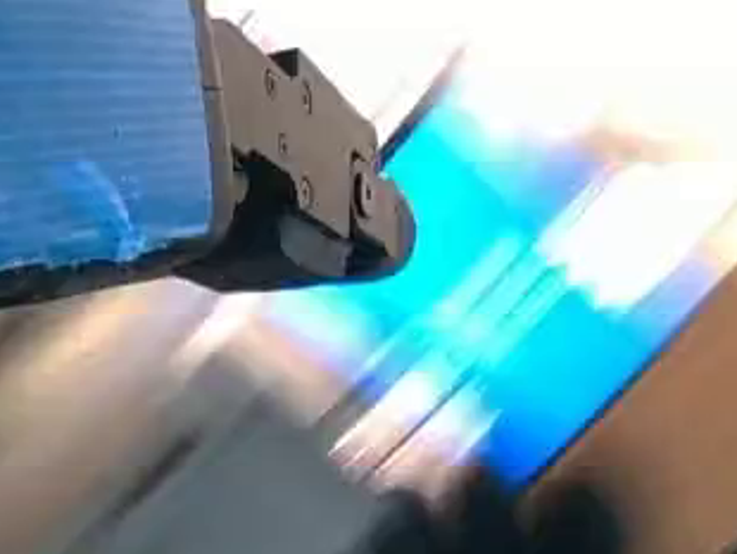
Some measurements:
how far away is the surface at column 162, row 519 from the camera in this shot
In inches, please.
~43.8 inches.
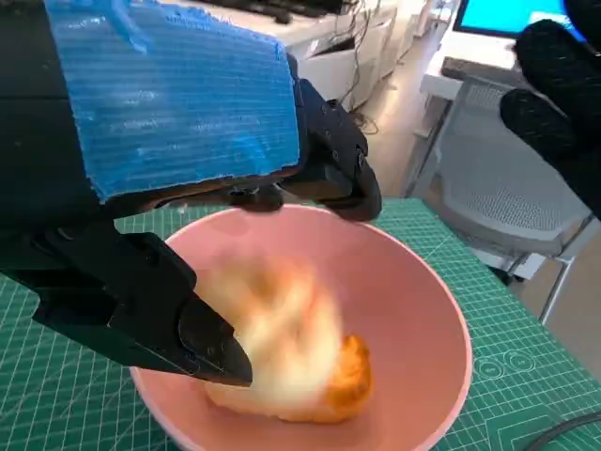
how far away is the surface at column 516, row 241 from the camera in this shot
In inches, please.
~39.8 inches.
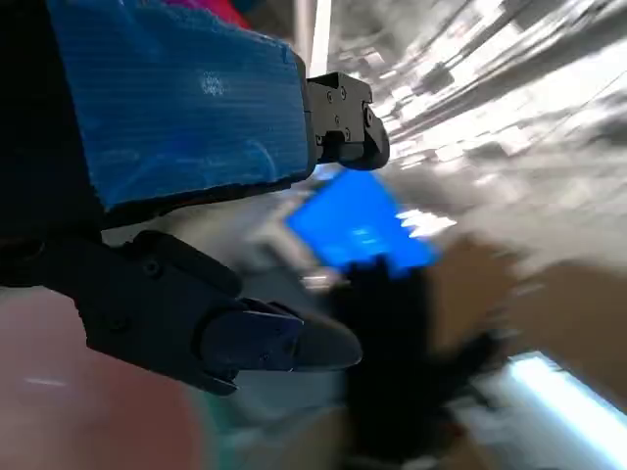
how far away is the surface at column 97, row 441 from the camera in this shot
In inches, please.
~13.0 inches.
